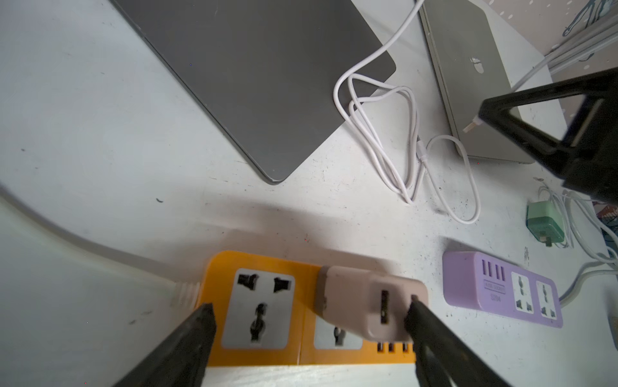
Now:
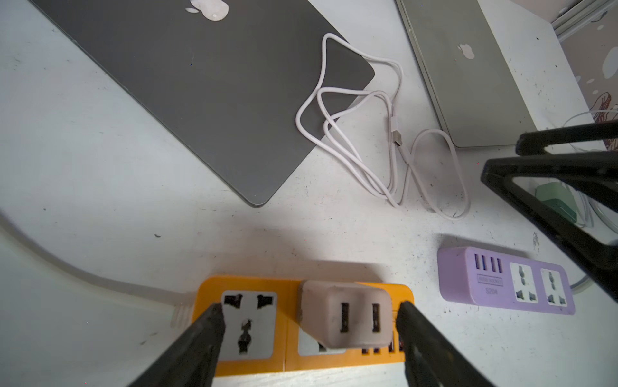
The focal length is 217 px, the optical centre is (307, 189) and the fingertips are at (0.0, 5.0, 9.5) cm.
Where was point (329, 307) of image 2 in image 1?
[368, 293]
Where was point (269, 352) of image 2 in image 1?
[284, 342]
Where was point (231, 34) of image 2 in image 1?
out of view
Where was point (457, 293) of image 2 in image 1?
[464, 297]
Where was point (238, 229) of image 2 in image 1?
[250, 206]
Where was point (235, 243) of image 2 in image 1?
[246, 220]
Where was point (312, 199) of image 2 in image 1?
[328, 185]
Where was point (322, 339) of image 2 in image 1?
[357, 329]
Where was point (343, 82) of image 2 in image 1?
[367, 71]
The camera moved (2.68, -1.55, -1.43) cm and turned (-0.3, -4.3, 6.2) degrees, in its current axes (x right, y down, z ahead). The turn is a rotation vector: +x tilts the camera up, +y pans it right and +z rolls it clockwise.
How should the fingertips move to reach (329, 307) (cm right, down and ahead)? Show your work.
In image 1: (368, 293)
Lens distortion: small
Without the rotation = (368, 293) rotated by (0.3, 4.3, -6.2) degrees = (397, 286)
Parallax in x = 397 − 329 = 68 px
Pixels from centre = 397 − 307 = 90 px
Depth = (focal length × move right − pixels from centre × move ahead) / parallax = (217 × 2.68 − 90 × (-1.43)) / 68 = (581.56 − (-128.7)) / 68 = 710.26 / 68 = 10.4 cm
Right of the camera ≈ 1.1 cm
Down from the camera ≈ 5.2 cm
Offset = (right, down, depth) − fingertips = (1.1, 5.2, 10.4) − (0.0, 5.0, 9.5) = (1.1, 0.2, 0.9) cm
Is that point where the fingertips would close? maybe
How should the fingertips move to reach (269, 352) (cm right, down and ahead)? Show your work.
In image 1: (284, 342)
Lens distortion: small
Without the rotation = (284, 342) rotated by (0.3, 4.3, -6.2) degrees = (317, 341)
Parallax in x = 317 − 269 = 48 px
Pixels from centre = 317 − 307 = 10 px
Depth = (focal length × move right − pixels from centre × move ahead) / parallax = (217 × 2.68 − 10 × (-1.43)) / 48 = (581.56 − (-14.3)) / 48 = 595.86 / 48 = 12.4 cm
Right of the camera ≈ -2.2 cm
Down from the camera ≈ 8.7 cm
Offset = (right, down, depth) − fingertips = (-2.2, 8.7, 12.4) − (0.0, 5.0, 9.5) = (-2.2, 3.7, 2.9) cm
Is that point where the fingertips would close? no
